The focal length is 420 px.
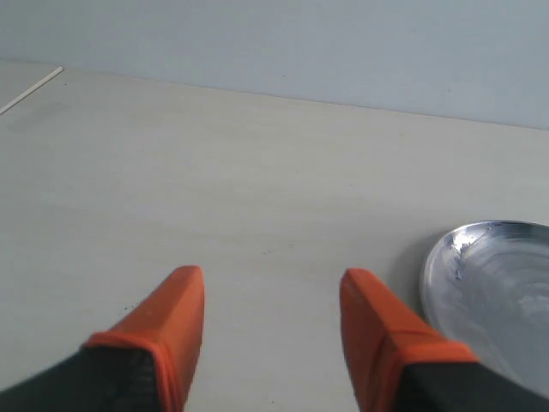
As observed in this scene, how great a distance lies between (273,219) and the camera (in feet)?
1.38

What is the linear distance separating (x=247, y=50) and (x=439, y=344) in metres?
0.60

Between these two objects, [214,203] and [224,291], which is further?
[214,203]

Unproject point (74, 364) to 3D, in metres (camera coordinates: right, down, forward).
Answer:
(-0.032, 0.029, 0.070)

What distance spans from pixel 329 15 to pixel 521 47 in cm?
26.7

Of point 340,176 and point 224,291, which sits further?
point 340,176

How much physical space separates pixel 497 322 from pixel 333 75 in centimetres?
41.9

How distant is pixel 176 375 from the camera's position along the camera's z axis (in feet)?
0.31

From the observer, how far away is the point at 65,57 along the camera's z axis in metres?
0.67

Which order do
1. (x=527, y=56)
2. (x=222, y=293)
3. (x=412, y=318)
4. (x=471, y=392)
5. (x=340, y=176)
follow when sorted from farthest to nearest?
1. (x=527, y=56)
2. (x=340, y=176)
3. (x=222, y=293)
4. (x=412, y=318)
5. (x=471, y=392)

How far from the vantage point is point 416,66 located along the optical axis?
2.032 ft

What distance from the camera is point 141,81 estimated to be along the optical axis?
0.67 metres

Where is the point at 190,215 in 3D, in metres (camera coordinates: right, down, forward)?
(-0.081, 0.029, 0.415)

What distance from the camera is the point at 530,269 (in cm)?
38.5

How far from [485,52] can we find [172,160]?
0.46 metres

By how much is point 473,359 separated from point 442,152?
0.53 meters

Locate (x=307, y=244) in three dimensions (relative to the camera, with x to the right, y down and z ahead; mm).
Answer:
(32, 54, 395)

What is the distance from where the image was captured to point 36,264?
35.1 centimetres

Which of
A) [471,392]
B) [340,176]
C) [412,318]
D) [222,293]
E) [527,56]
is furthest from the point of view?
[527,56]

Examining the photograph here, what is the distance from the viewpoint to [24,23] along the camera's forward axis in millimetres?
644

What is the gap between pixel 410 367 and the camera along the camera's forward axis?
74 mm

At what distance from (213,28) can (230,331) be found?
0.46m

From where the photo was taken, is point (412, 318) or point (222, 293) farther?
point (222, 293)
